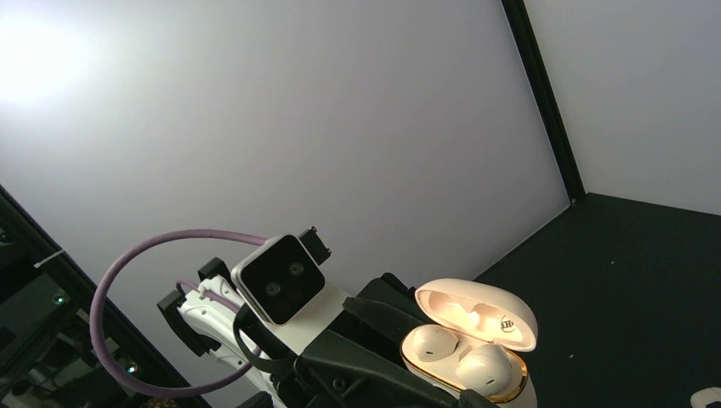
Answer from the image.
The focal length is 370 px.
Distance of the spot at (658, 310) from the lens in inches? Number only.
22.4
Distance of the spot at (496, 238) from the lens in inches? Number only.
35.1
Distance of the spot at (218, 305) from the lens in inches? Number only.
16.8
Distance of the spot at (362, 314) from the lens in inches? Number only.
7.8
Distance of the spot at (649, 93) from the lens in inches? Number only.
25.8
